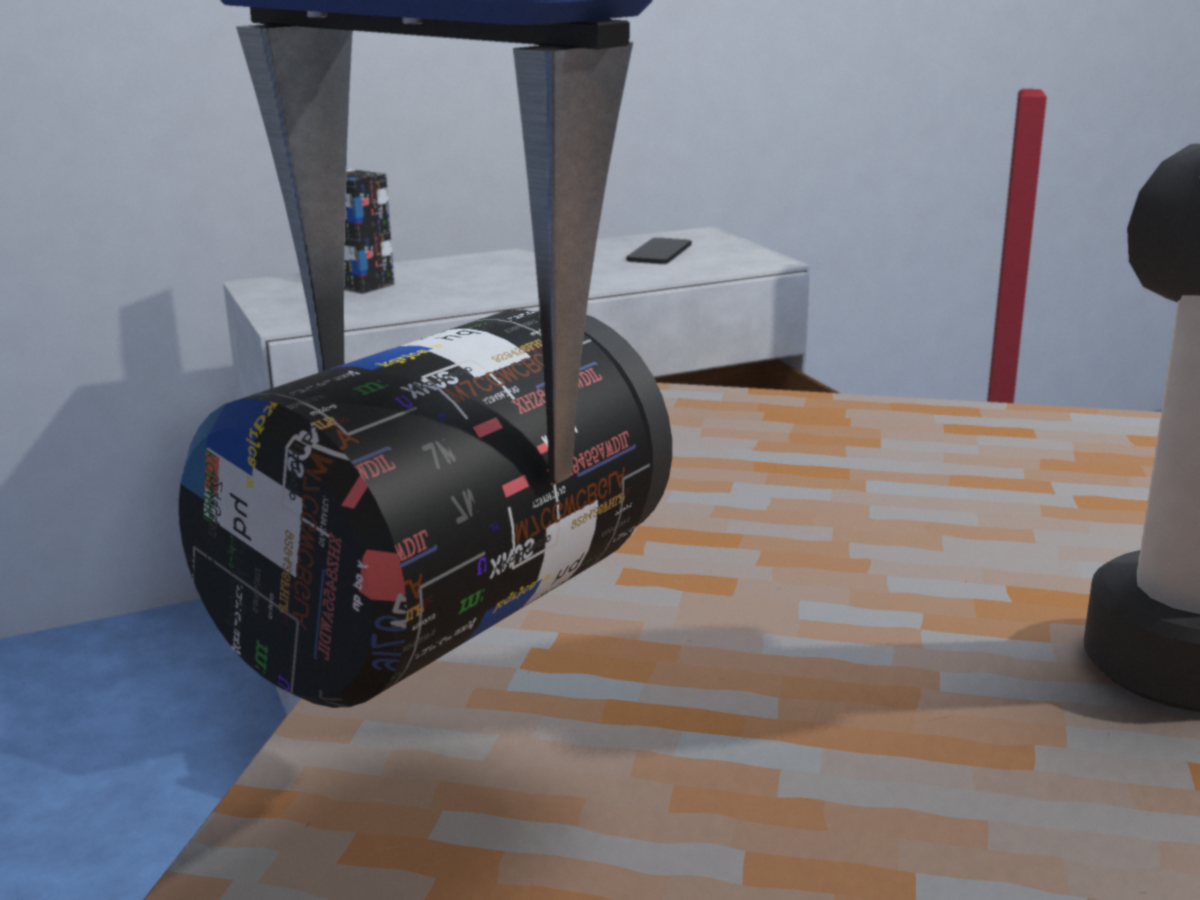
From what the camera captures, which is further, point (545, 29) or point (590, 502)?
point (590, 502)

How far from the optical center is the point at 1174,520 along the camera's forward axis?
499mm

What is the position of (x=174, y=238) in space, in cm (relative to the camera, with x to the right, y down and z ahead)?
(-70.6, -35.1, 220.1)

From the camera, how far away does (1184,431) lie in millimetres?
487

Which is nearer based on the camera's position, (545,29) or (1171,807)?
(545,29)

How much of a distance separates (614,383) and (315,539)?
110 millimetres

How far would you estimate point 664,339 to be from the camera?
74.80 inches

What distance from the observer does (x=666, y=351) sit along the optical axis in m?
1.91

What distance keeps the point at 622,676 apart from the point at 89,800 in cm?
158.5

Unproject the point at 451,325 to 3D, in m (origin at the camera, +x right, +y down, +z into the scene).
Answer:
(-0.197, -0.165, 1.761)

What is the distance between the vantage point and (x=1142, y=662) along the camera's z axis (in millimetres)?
506

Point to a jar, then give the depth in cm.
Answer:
(412,501), 33.2 cm

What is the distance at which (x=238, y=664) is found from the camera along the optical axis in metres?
2.22

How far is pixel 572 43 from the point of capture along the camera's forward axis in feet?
1.03

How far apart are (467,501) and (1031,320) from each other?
2872 millimetres

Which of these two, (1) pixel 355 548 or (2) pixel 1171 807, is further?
(2) pixel 1171 807

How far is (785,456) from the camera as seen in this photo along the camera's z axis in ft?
2.45

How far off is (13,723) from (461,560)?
1971 mm
